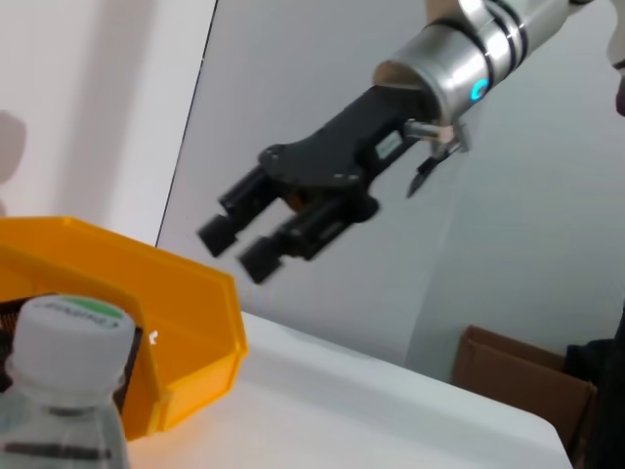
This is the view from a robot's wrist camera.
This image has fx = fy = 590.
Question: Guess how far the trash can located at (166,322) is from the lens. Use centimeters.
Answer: 53.6 centimeters

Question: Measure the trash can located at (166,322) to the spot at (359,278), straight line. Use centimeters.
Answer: 37.6 centimeters

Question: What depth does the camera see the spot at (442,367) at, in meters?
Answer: 2.767 meters

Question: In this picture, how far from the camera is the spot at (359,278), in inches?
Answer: 33.6 inches

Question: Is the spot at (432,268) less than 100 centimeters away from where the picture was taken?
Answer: yes

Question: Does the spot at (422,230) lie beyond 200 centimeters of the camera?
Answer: no

